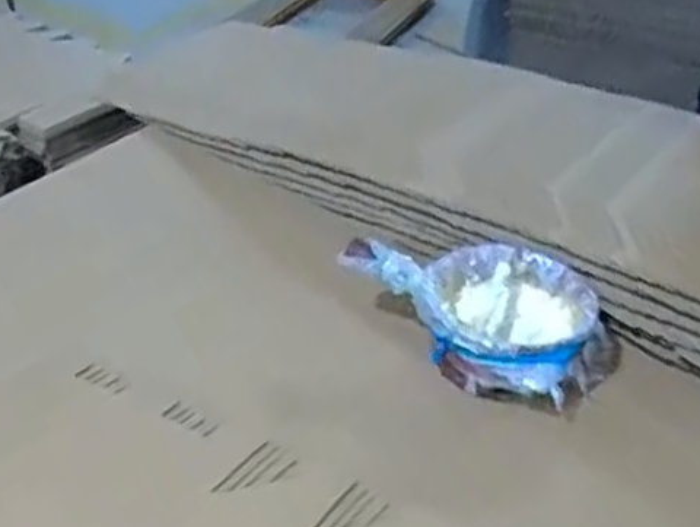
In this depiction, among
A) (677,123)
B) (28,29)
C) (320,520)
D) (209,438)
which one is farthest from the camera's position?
(28,29)

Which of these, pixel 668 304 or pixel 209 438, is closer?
pixel 209 438

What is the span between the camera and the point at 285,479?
816 mm

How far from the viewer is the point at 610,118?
3.978 feet

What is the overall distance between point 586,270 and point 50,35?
1.993m

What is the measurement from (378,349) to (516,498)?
24.0 centimetres

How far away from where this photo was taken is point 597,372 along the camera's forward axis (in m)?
1.034

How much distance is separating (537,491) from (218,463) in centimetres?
37.2

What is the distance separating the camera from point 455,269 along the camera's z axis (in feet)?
3.494

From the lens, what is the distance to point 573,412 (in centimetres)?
100.7

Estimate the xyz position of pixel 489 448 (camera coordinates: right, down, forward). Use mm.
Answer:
(164, 218, 1007)

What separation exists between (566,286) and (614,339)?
97 millimetres

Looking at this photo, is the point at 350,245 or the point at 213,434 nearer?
the point at 213,434

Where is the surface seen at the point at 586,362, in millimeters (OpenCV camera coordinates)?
(281, 118, 1017)

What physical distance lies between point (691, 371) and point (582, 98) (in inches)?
17.07

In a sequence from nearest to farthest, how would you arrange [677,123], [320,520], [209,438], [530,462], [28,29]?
[320,520]
[209,438]
[530,462]
[677,123]
[28,29]

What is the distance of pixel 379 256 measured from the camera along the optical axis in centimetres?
102.2

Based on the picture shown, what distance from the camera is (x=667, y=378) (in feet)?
3.310

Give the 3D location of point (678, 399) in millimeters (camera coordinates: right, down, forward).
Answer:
(378, 156, 989)

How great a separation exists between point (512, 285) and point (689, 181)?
0.944 feet

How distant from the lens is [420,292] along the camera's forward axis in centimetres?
101.9

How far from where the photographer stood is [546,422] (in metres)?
1.009

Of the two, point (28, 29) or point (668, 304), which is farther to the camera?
point (28, 29)
